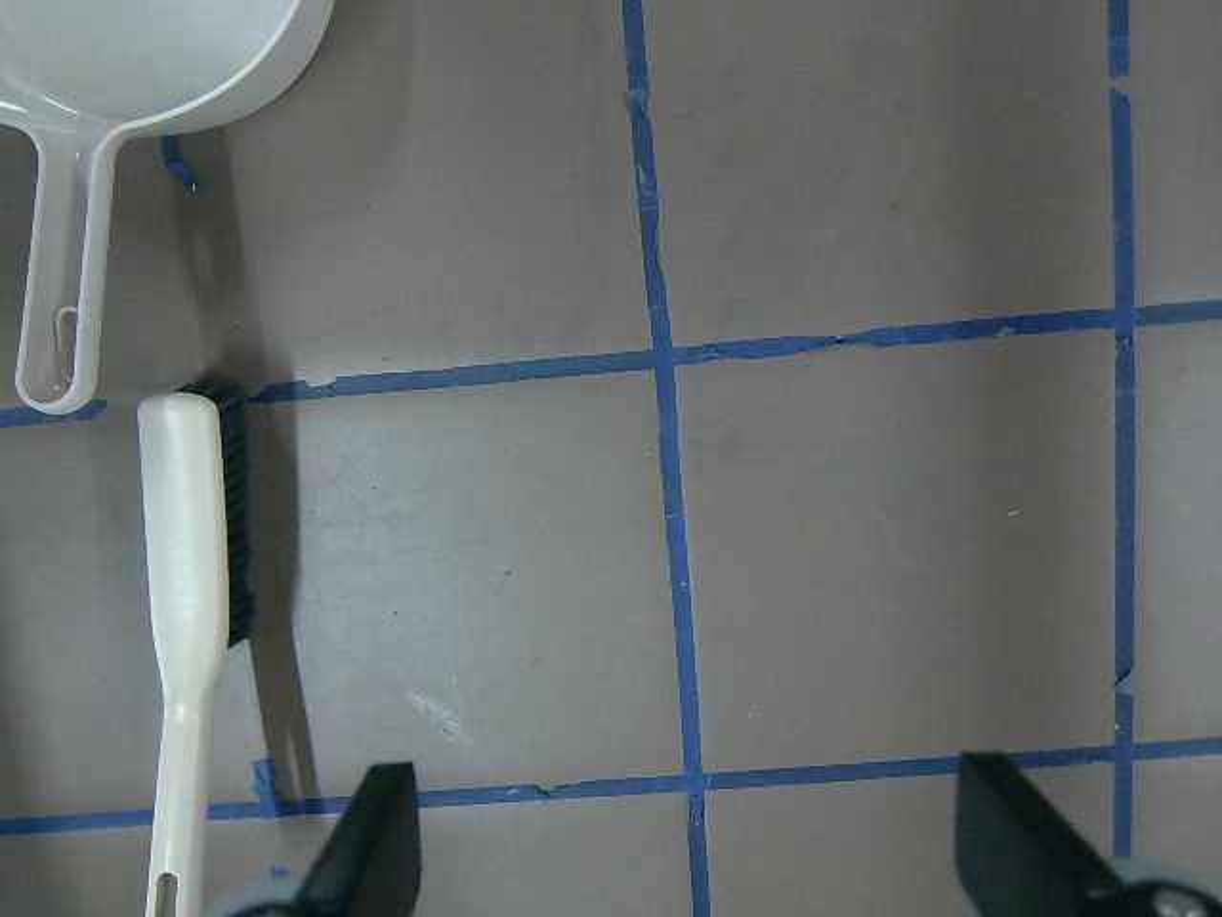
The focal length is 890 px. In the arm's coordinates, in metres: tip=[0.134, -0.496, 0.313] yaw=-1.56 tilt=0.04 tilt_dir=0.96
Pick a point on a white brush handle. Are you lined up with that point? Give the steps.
White brush handle: at (180, 428)
Spot straight below the gripper: (659, 514)
Error right in the picture ≈ -0.227 m
Error up in the picture ≈ 0.054 m
Picture right, in the arm's axes = (cos(yaw), sin(yaw)) = (cos(-1.56), sin(-1.56)) = (0.011, -1.000)
Picture up, in the arm's axes = (-sin(yaw), cos(yaw)) = (1.000, 0.011)
Move = error right × picture right + error up × picture up = -0.227 × (0.011, -1.000) + 0.054 × (1.000, 0.011) = (0.052, 0.228) m
New position = tip + move = (0.134, -0.496) + (0.052, 0.228) = (0.186, -0.268) m
Distance to move = √(0.052² + 0.228²) = 0.234 m
Lined up (within 0.02 m)? 0.234 ≥ 0.02, so no
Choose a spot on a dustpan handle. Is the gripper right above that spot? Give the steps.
Dustpan handle: at (65, 281)
Spot straight below the gripper: (659, 514)
Error right in the picture ≈ -0.268 m
Error up in the picture ≈ 0.123 m
Picture right, in the arm's axes = (cos(yaw), sin(yaw)) = (cos(-1.56), sin(-1.56)) = (0.011, -1.000)
Picture up, in the arm's axes = (-sin(yaw), cos(yaw)) = (1.000, 0.011)
Move = error right × picture right + error up × picture up = -0.268 × (0.011, -1.000) + 0.123 × (1.000, 0.011) = (0.120, 0.269) m
New position = tip + move = (0.134, -0.496) + (0.120, 0.269) = (0.254, -0.227) m
Distance to move = √(0.120² + 0.269²) = 0.295 m
Lined up (within 0.02 m)? 0.295 ≥ 0.02, so no
